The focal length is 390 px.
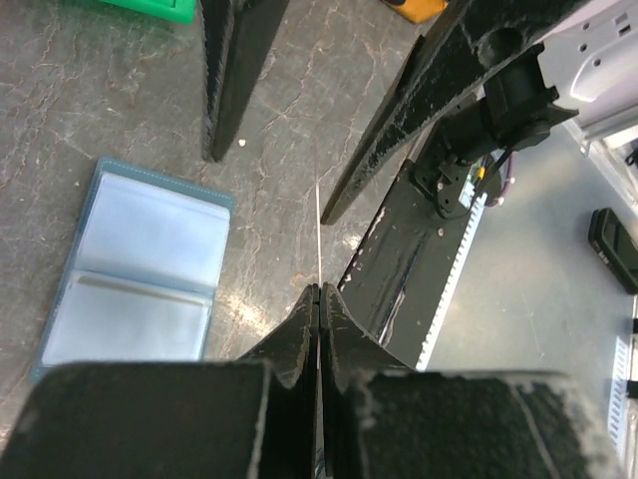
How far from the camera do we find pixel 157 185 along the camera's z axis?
0.979ft

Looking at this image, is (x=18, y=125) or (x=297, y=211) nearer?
(x=18, y=125)

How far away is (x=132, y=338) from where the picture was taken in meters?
0.27

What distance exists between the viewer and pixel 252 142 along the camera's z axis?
1.179 feet

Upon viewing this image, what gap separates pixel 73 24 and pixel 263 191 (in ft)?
0.64

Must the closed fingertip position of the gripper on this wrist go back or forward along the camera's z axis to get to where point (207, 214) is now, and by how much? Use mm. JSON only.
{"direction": "forward", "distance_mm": 160}

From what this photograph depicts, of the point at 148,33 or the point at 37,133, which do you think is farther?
the point at 148,33

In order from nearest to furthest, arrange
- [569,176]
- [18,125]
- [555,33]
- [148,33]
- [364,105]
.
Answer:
[18,125] < [148,33] < [555,33] < [364,105] < [569,176]

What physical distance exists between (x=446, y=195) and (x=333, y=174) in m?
0.15

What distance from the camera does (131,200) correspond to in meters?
0.28

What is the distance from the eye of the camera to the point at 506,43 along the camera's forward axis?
0.276 ft

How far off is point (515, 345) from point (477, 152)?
243 mm

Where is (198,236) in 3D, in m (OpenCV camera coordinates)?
(-0.097, -0.004, 0.301)

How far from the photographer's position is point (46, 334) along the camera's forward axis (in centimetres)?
25.0

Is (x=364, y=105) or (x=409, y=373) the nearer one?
(x=409, y=373)

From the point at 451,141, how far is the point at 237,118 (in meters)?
0.40

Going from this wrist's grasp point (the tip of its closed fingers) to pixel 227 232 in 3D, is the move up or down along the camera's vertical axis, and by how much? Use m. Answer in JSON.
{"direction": "up", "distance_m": 0.027}

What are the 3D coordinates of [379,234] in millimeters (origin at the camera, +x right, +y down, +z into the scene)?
(57, -7, 413)

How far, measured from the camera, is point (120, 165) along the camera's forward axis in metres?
0.29

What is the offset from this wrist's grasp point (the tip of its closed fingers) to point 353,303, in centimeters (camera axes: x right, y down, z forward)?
(2.9, 4.1, 22.8)

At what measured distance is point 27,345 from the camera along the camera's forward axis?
0.803 feet

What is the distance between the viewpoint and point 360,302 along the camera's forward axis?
0.38 m

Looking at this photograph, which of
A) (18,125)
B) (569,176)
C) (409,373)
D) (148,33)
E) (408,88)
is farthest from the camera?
(569,176)

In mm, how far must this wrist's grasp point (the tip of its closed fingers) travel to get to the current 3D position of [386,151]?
62

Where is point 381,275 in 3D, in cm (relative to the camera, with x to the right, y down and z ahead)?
(5.8, 3.6, 40.1)

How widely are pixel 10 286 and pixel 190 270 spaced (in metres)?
0.11

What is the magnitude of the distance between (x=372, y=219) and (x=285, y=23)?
22.6 centimetres
